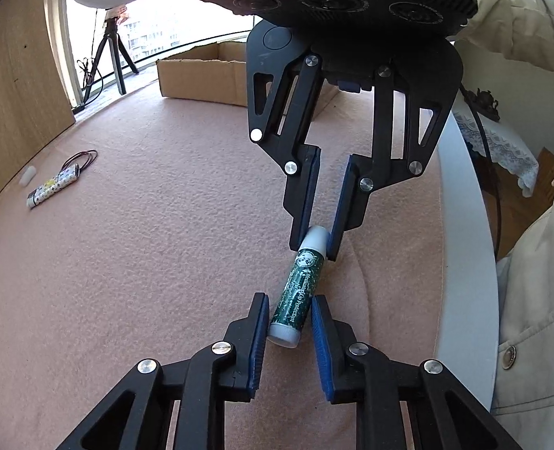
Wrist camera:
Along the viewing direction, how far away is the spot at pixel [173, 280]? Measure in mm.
142

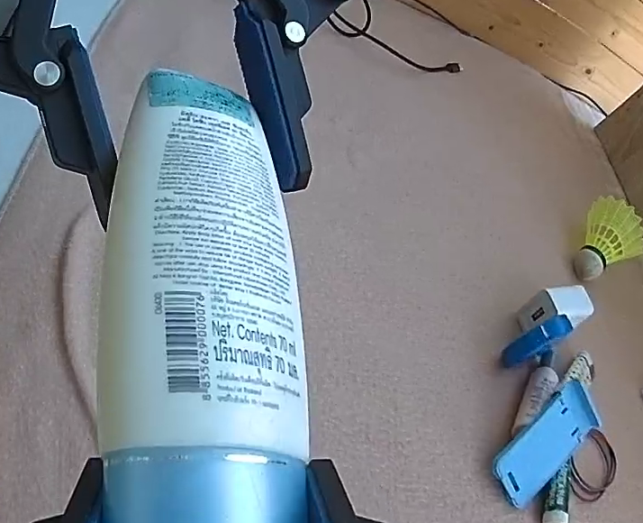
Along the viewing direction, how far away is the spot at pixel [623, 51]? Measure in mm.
668

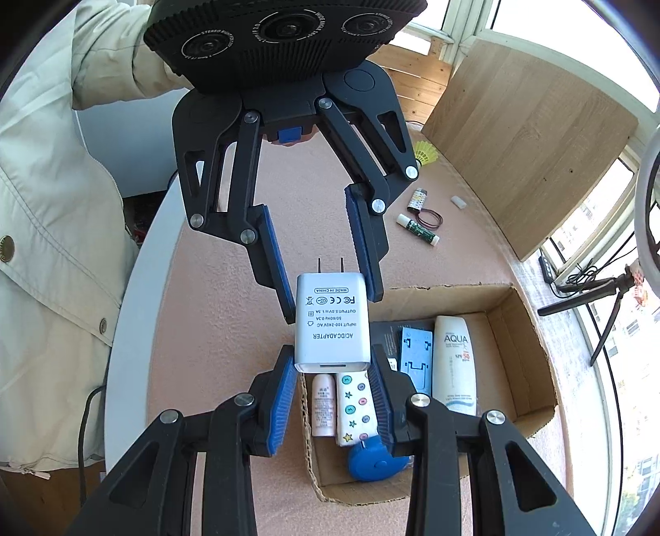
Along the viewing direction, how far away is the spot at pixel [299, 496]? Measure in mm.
160

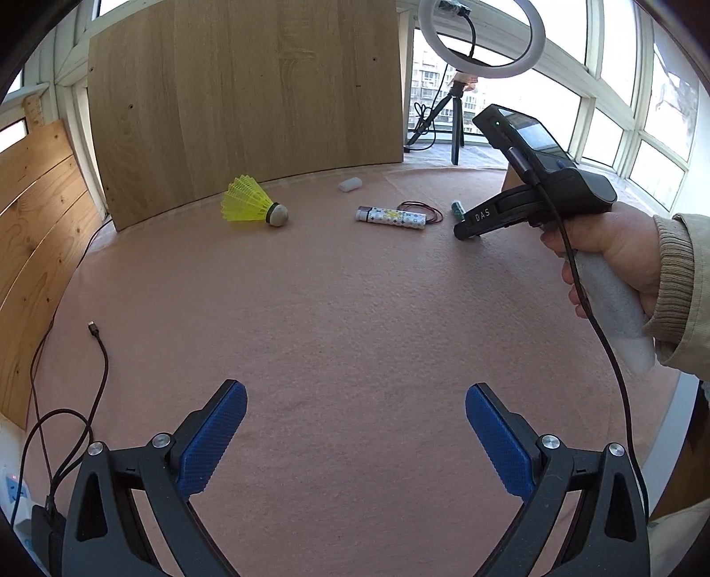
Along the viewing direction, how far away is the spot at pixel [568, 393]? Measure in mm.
167

